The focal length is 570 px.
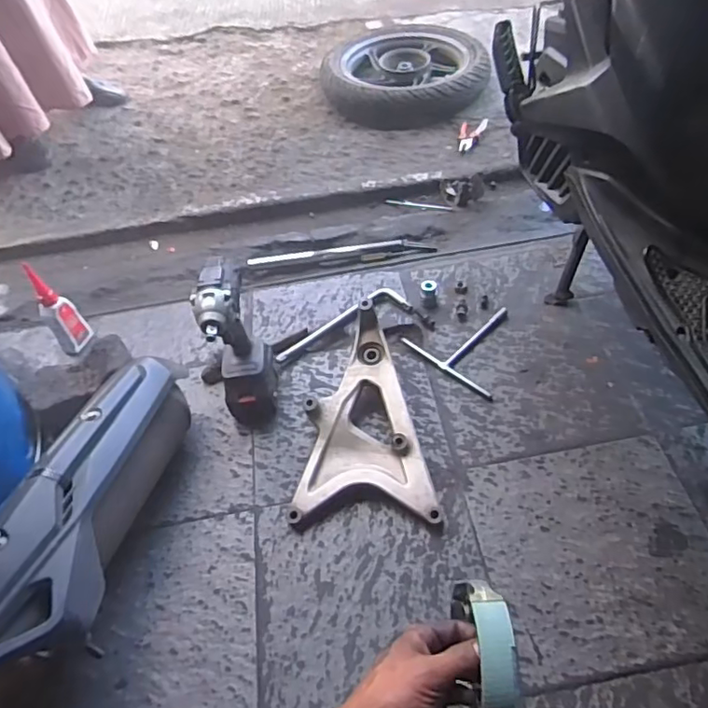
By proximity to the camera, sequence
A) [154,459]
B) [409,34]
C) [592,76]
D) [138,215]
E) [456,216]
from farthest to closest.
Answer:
[409,34] > [138,215] > [456,216] > [154,459] > [592,76]

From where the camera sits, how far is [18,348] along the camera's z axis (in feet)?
3.634

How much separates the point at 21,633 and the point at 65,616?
41 mm

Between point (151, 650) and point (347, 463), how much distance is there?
34.2 centimetres

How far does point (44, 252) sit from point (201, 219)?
0.369 m

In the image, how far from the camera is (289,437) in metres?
0.905

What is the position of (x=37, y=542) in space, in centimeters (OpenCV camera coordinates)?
(-35.0, 21.2, 65.6)

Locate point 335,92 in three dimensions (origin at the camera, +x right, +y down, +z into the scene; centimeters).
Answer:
(-4.3, -73.1, 163.7)

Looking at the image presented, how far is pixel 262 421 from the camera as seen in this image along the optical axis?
927mm

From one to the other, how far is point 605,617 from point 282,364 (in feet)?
2.027

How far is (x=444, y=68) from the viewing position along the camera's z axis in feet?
5.376

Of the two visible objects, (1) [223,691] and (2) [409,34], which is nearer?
(1) [223,691]

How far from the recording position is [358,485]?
32.09 inches

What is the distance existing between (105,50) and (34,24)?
0.724m

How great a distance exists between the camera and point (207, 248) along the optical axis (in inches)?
51.97

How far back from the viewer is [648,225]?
613mm

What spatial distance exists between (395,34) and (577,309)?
4.003ft

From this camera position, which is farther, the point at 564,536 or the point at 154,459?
the point at 154,459

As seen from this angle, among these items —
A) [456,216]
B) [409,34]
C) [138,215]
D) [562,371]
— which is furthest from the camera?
[409,34]

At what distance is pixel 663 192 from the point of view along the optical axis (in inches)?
23.62

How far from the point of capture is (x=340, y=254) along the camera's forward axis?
1227 millimetres

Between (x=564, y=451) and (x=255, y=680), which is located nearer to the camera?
(x=255, y=680)

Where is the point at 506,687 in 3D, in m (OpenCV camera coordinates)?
(0.118, 0.255, 0.423)
